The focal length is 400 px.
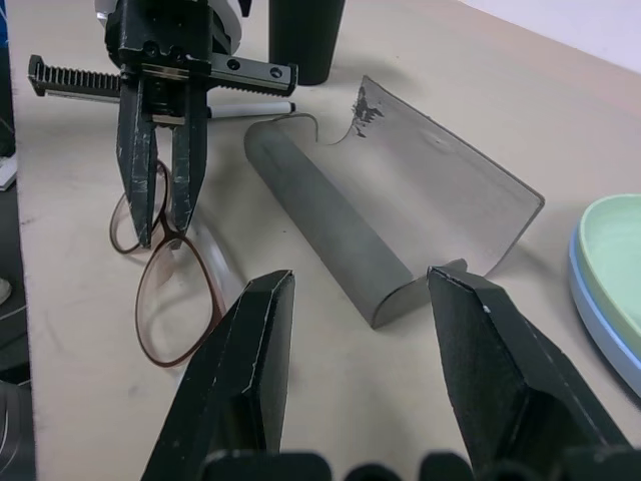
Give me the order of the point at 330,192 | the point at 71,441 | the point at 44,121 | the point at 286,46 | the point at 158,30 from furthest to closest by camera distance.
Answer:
1. the point at 286,46
2. the point at 44,121
3. the point at 330,192
4. the point at 158,30
5. the point at 71,441

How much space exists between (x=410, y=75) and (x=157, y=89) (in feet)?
0.989

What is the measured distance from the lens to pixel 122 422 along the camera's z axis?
5.47 inches

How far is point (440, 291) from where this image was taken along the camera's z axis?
0.315 feet

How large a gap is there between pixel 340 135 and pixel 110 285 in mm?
191

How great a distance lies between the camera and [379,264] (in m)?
0.175

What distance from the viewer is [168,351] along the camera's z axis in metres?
0.160

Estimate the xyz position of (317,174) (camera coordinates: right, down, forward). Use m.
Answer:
(0.002, -0.036, 0.218)

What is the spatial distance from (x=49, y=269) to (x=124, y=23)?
11.5cm

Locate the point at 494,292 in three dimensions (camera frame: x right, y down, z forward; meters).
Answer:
(0.036, 0.010, 0.078)

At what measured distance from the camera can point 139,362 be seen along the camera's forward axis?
0.155 m

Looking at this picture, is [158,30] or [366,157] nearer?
[158,30]

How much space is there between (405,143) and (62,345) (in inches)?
8.31

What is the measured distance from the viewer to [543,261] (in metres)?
0.227

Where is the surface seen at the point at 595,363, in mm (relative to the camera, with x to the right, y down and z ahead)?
(131, 58, 181)

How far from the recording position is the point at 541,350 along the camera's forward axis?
65 mm

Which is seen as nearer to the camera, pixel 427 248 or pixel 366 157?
pixel 427 248

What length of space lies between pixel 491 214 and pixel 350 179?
0.306ft

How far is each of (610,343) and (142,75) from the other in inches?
9.33

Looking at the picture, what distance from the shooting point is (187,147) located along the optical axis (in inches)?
7.02

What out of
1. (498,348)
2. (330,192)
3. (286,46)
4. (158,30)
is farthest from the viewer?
(286,46)

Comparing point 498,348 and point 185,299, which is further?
point 185,299

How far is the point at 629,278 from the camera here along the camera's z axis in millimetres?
221
